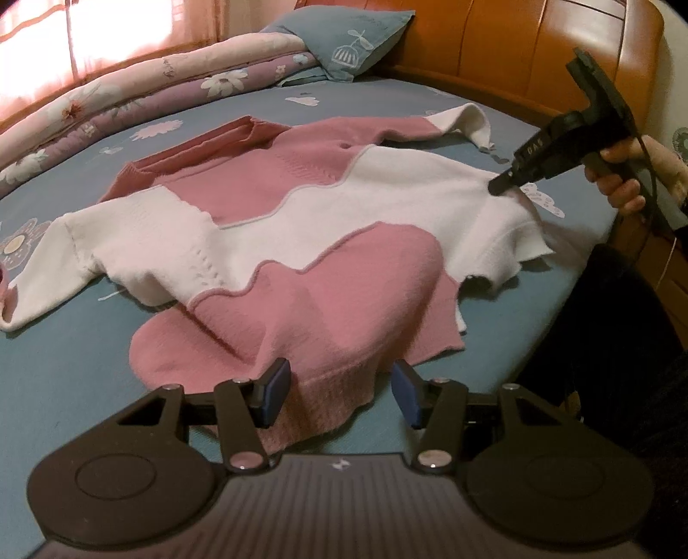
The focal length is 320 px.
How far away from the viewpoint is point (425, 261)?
25.1cm

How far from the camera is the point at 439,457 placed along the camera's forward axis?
6.0 cm

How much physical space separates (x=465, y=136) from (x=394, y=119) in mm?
182

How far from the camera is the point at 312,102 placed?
73.1 centimetres

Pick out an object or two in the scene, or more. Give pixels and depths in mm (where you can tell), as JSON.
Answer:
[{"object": "blue bedsheet", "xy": [77, 370], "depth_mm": 197}, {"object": "pink ribbed hem", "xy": [327, 403], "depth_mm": 170}, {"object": "folded floral quilt", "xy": [127, 94], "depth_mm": 679}, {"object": "blue pillow", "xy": [344, 39], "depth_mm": 891}, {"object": "bright curtained window", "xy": [43, 34]}, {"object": "wooden headboard", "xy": [516, 51], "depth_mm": 653}]

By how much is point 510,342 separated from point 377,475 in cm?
22.2

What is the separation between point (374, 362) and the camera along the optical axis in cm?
18.6

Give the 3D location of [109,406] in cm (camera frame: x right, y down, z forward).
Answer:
(-17.0, 8.6, 18.1)

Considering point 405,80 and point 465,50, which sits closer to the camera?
point 465,50

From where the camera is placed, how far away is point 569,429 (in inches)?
2.38

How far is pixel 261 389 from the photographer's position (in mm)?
109

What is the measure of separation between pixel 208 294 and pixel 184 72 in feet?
3.16

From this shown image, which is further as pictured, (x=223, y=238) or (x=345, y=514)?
(x=223, y=238)

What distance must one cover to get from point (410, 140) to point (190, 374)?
1.645ft

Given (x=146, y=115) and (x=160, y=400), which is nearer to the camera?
(x=160, y=400)

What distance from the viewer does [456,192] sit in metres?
0.33

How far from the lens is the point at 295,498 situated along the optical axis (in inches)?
1.96

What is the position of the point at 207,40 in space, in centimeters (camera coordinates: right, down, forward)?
(-97.5, -185.5, 168.9)
